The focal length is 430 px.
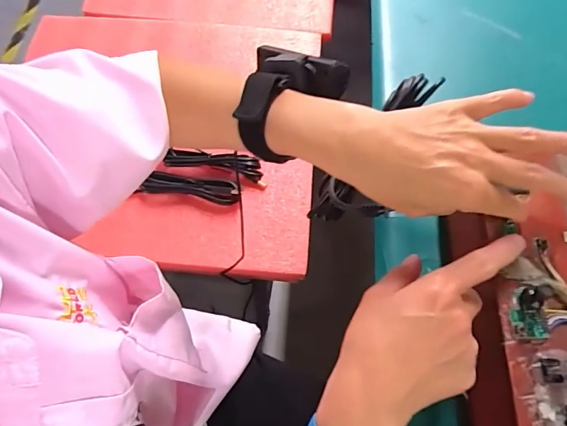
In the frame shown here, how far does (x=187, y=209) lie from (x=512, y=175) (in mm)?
447

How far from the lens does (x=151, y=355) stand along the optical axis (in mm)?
287

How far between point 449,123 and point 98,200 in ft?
0.759

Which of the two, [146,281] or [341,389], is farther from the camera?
[146,281]

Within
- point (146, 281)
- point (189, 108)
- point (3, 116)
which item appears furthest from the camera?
point (146, 281)

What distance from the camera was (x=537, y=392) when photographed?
25.5 centimetres

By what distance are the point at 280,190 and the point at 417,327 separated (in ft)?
1.337

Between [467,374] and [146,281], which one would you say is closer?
[467,374]

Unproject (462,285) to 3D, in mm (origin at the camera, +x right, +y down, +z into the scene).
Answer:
(105, 43, 250)

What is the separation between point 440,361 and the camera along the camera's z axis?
0.237 meters

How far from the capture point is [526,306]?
0.268m

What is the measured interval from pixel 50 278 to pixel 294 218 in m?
0.382

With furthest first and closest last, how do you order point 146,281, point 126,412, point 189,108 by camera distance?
point 146,281 → point 189,108 → point 126,412

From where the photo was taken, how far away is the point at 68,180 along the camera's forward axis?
0.262 metres

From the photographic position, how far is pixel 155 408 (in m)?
0.365

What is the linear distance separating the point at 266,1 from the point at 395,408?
838mm

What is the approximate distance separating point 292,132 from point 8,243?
0.174 metres

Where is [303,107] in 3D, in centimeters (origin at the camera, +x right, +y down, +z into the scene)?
(1.3, -7.0, 28.3)

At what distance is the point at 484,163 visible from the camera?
0.246 meters

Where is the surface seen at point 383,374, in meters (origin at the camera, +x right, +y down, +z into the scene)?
(0.055, 0.089, 0.234)

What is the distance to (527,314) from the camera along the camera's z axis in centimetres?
27.2

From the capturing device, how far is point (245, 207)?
61.3 cm

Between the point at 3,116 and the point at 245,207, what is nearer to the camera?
the point at 3,116
